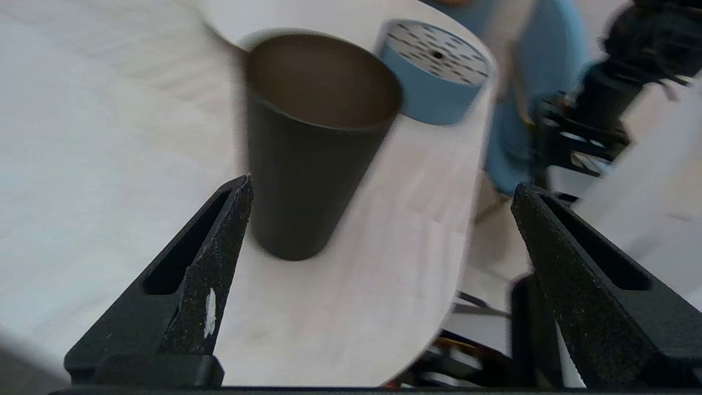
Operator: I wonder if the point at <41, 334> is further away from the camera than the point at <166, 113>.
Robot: no
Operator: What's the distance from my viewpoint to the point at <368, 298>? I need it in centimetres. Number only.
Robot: 24.0
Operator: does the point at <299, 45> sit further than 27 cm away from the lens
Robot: no
